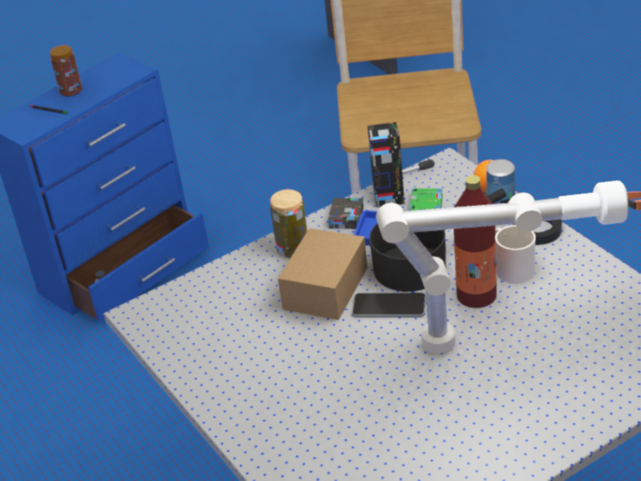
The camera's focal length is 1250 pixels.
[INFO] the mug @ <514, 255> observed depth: 2.71 m
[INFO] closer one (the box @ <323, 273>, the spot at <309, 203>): The box @ <323, 273>
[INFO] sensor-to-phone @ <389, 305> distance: 2.73 m
